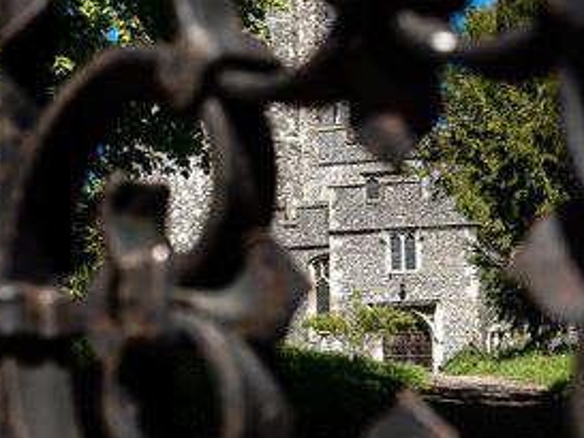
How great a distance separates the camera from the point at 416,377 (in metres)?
29.6

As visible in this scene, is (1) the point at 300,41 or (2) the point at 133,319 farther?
(1) the point at 300,41

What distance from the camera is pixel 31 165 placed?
101 cm

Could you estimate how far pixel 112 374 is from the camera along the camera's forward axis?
0.92 metres

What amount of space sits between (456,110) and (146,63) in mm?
26395

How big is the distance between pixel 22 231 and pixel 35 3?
0.20m

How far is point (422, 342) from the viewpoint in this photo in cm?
4658

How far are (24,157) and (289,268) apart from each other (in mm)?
288

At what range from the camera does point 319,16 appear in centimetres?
4816

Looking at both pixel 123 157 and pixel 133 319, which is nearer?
pixel 133 319

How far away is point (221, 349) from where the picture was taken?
84 cm

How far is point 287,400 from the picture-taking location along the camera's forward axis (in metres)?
0.89

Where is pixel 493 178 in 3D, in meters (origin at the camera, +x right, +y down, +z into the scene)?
(4.35, -0.88, 26.01)

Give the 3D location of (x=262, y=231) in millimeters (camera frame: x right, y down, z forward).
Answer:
(-22, 10, 896)

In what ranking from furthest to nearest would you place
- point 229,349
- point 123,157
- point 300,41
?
point 300,41 > point 123,157 > point 229,349

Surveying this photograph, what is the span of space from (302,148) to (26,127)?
49.1 m

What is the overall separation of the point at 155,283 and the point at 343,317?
148 feet

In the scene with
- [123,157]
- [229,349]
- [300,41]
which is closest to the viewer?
[229,349]

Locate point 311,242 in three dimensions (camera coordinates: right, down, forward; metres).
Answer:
(0.77, 0.94, 48.16)

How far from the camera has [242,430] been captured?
2.75ft

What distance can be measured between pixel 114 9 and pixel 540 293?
67.7 feet

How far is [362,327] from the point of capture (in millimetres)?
45420

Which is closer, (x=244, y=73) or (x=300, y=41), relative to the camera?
(x=244, y=73)
